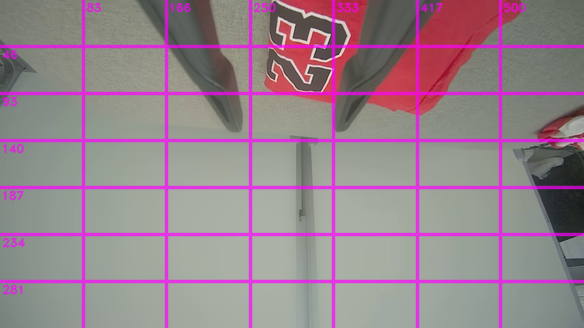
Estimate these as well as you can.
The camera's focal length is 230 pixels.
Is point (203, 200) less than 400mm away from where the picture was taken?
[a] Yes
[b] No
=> b
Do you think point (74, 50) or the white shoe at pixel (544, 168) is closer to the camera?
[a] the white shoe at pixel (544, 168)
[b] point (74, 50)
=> b
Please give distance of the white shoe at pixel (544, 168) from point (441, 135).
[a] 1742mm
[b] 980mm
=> a
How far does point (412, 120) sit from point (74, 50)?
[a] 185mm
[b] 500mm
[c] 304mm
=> b
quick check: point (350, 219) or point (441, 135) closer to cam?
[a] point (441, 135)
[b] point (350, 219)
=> a
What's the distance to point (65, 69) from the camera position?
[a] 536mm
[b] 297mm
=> b
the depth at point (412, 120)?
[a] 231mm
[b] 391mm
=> b
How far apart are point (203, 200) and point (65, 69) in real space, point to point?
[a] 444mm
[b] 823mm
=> a
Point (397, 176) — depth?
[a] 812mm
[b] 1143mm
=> a
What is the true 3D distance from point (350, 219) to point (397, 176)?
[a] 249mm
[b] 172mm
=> a
